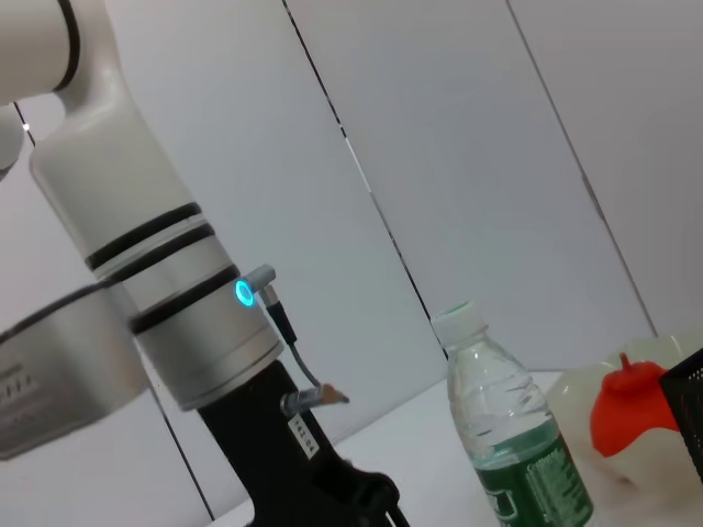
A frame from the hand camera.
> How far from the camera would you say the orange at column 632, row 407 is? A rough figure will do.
About 484 millimetres.
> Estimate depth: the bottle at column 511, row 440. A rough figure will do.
About 401 millimetres.
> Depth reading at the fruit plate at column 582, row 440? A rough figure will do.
About 526 millimetres.
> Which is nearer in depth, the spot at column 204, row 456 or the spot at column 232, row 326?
The spot at column 232, row 326.
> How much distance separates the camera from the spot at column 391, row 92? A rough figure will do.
About 868 millimetres.
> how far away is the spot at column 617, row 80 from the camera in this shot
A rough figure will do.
About 576 millimetres.
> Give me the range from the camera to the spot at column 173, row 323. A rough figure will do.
About 346 millimetres.
